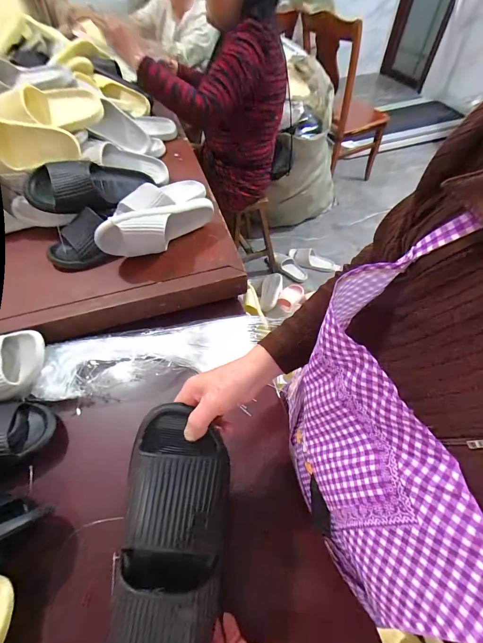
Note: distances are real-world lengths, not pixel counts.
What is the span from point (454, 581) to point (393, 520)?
36mm

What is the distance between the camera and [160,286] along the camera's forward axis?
604mm

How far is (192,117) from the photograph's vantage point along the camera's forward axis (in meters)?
1.051

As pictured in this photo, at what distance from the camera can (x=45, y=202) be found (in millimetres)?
622

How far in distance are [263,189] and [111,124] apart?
70.7 cm

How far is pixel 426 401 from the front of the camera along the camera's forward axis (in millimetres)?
185

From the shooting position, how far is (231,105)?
0.963 meters

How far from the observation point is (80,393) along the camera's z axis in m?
0.535

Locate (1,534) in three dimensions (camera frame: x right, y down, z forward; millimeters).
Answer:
(-295, 262, 364)

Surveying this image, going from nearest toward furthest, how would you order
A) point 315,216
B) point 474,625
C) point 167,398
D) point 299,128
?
1. point 474,625
2. point 167,398
3. point 299,128
4. point 315,216

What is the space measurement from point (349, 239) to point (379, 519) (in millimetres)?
1918

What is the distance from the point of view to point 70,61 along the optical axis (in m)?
0.913

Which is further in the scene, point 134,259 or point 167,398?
point 134,259

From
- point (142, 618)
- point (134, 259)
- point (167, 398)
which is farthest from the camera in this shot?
point (134, 259)

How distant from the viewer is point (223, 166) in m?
1.164

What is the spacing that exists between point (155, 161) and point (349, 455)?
32.42 inches

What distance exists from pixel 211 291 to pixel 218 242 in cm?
12.3

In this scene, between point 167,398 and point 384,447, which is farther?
point 167,398

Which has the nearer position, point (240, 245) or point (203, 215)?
point (203, 215)

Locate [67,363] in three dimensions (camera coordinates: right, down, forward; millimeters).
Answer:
(-324, 78, 551)

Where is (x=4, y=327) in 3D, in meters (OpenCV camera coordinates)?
(-0.439, 0.011, 0.547)

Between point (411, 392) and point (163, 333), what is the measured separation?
490mm

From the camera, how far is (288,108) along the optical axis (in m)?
1.281
